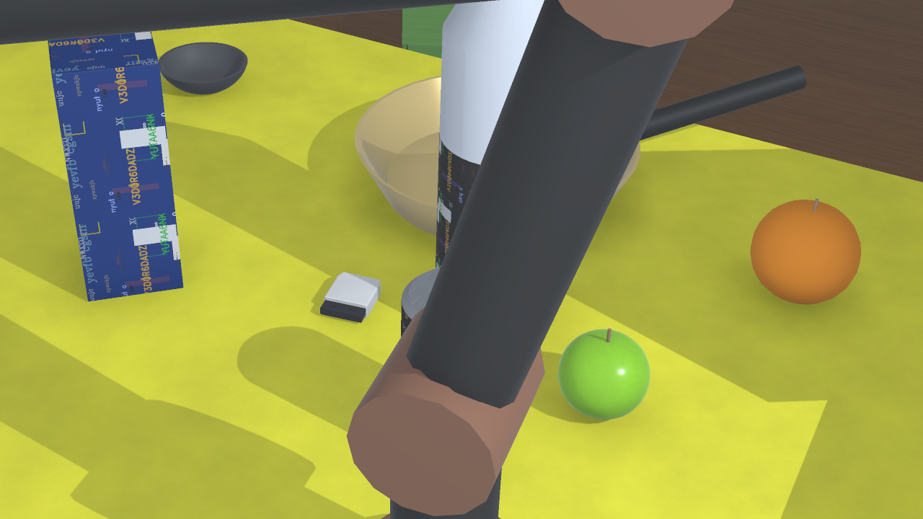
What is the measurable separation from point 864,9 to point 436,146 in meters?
2.824

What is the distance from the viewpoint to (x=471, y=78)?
840 millimetres

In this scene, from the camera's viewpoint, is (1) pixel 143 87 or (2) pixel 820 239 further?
(2) pixel 820 239

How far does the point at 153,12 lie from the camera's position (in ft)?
1.771

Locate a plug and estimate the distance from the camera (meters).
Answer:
(351, 297), 0.986 meters

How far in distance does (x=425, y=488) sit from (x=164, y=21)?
0.262m

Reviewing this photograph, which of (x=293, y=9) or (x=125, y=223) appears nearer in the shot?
(x=293, y=9)

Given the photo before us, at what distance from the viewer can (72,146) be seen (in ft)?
2.997

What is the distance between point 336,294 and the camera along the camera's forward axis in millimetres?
988

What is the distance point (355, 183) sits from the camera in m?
1.136

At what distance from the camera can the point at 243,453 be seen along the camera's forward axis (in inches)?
34.09

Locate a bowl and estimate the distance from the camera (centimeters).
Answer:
(202, 67), 128.5 centimeters

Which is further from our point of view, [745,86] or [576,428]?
[745,86]

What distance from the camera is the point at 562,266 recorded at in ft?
1.926

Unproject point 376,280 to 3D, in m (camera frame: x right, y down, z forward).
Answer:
(-0.064, 0.016, 1.005)

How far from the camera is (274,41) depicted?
4.423ft

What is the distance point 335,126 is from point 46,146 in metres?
0.255

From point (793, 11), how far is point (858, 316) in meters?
2.825

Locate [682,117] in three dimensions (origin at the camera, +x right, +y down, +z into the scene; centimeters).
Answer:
(19.2, -12.4, 115.4)
